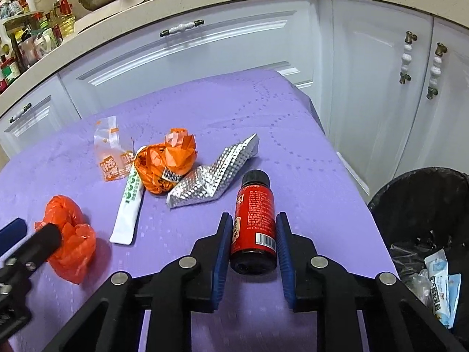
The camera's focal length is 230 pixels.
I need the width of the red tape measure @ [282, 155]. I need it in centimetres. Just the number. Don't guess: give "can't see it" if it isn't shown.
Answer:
can't see it
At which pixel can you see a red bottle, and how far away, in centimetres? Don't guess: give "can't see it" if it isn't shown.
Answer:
[254, 216], 11.6 cm
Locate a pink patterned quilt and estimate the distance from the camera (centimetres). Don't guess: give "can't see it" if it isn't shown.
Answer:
can't see it
